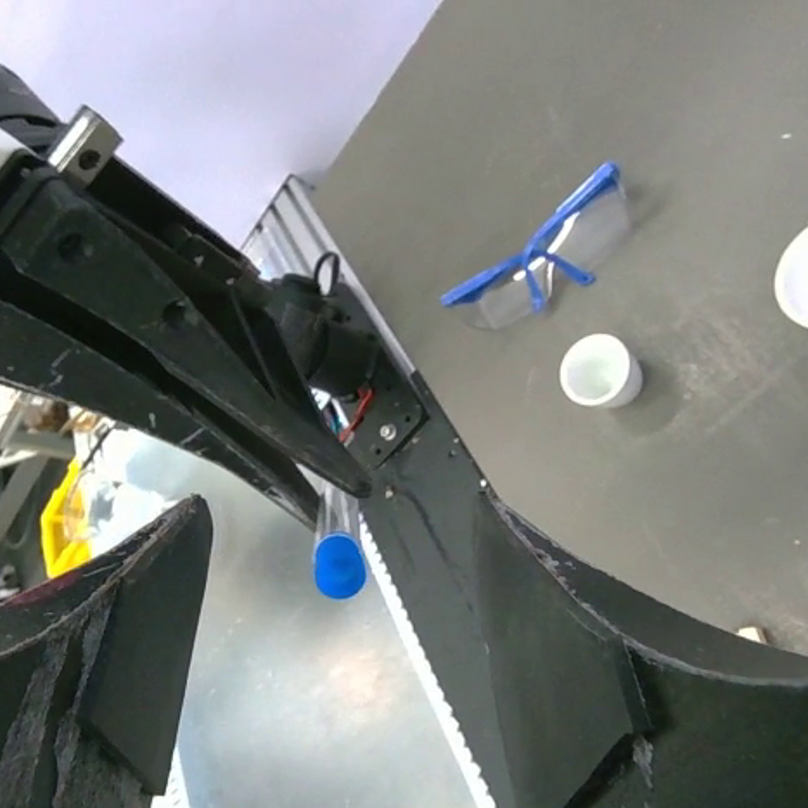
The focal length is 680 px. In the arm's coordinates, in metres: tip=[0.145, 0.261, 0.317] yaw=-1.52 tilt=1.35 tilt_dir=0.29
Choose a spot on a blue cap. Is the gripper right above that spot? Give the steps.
Blue cap: pixel (336, 557)
Going straight down, the gripper lands at: (771, 611)
Error right in the picture ≈ -0.019 m
Error up in the picture ≈ -0.005 m, ignoring height (the point only appears above the landing spot because of the viewpoint)
Picture right, in the arm's axes = (cos(yaw), sin(yaw)) = (cos(-1.52), sin(-1.52)) = (0.051, -0.999)
Picture up, in the arm's axes = (-sin(yaw), cos(yaw)) = (0.999, 0.051)
Move = error right × picture right + error up × picture up = -0.019 × (0.051, -0.999) + (-0.005) × (0.999, 0.051) = (-0.006, 0.019) m
Goal = tip + move = (0.145, 0.261) + (-0.006, 0.019) = (0.139, 0.280) m
Length of the move = √((-0.006)² + 0.019²) = 0.01992 m
Lined up (within 0.02 m)? 0.01992 < 0.02, so yes
